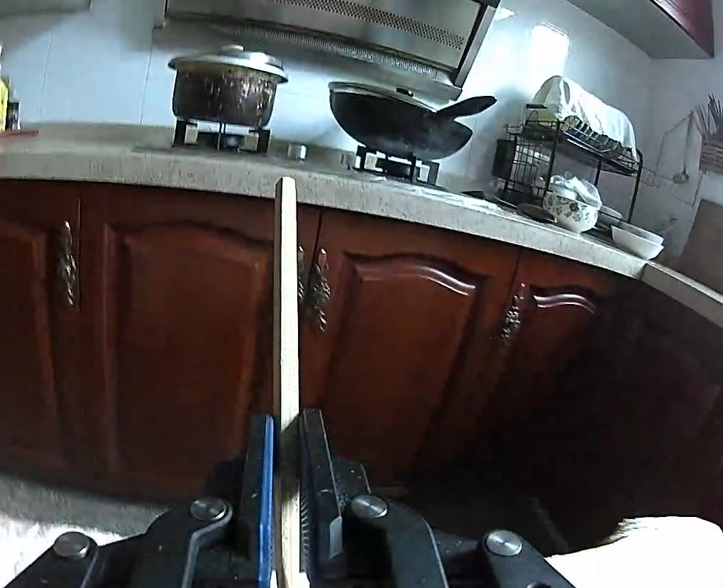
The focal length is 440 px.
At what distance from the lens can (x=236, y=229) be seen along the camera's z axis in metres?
0.683

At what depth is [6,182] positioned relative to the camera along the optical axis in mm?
539

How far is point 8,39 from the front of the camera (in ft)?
2.704

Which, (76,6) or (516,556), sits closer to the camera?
(516,556)

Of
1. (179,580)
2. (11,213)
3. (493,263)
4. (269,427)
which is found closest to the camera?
(179,580)

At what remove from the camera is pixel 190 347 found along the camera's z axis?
73.4 cm

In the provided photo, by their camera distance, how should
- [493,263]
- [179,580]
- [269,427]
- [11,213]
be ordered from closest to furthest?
[179,580] < [269,427] < [11,213] < [493,263]

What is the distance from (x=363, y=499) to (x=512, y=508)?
51.23 inches

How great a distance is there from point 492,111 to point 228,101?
889 millimetres

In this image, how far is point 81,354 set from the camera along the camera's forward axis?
0.684 meters

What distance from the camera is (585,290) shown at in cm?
90.5

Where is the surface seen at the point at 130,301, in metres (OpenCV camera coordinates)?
(-0.396, 0.011, 0.677)

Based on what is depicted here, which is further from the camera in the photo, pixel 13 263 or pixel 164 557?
pixel 13 263

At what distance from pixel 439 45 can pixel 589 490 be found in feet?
4.145

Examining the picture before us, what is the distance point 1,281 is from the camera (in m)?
0.593

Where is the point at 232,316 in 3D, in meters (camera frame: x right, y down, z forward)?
(-0.223, 0.039, 0.733)

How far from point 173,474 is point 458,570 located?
0.933m

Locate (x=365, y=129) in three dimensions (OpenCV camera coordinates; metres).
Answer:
(0.017, -0.354, 0.900)

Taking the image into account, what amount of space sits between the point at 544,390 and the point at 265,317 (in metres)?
0.683

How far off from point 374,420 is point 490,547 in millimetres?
842

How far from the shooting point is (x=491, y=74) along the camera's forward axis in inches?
48.74

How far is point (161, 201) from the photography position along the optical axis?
0.633m

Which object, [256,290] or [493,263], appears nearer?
[256,290]
